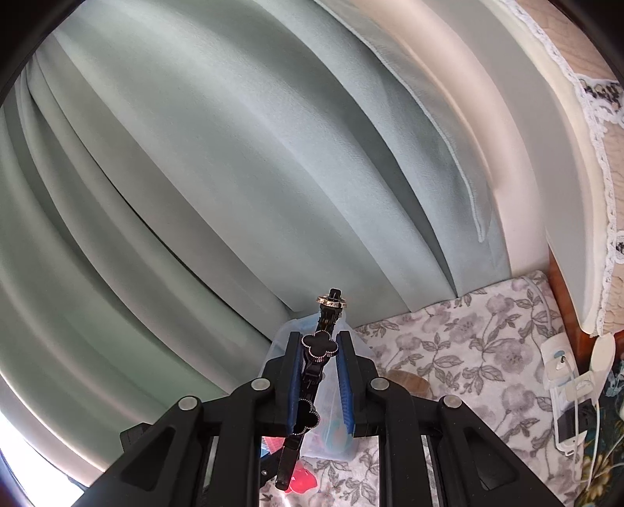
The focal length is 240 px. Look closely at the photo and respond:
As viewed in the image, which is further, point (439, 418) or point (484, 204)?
point (484, 204)

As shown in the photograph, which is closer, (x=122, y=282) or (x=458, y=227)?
(x=458, y=227)

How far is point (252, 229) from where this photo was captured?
1.345 feet

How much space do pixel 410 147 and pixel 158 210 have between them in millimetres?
491

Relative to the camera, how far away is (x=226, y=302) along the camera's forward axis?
556mm

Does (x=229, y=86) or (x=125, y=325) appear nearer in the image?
(x=229, y=86)

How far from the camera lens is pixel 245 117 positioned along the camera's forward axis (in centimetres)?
27.6

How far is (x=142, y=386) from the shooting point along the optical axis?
1.411ft

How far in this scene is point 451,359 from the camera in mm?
361

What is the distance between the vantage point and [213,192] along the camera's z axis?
364 mm

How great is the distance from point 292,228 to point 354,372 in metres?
0.342

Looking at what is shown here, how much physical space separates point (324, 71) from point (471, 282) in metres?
0.435

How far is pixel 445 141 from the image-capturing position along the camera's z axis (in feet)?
0.636

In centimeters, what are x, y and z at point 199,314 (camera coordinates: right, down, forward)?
(-26.0, 9.1, 49.4)

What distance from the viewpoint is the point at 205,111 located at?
272 mm

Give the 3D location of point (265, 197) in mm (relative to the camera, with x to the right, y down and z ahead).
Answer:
(-80, -124, 367)

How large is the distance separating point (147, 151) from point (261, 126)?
0.226 meters

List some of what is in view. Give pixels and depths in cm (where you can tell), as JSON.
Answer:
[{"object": "white power strip", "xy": [565, 390]}, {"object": "pale green curtain", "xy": [233, 175], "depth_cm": 34.4}, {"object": "container", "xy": [360, 349]}, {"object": "black headband", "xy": [332, 302]}]
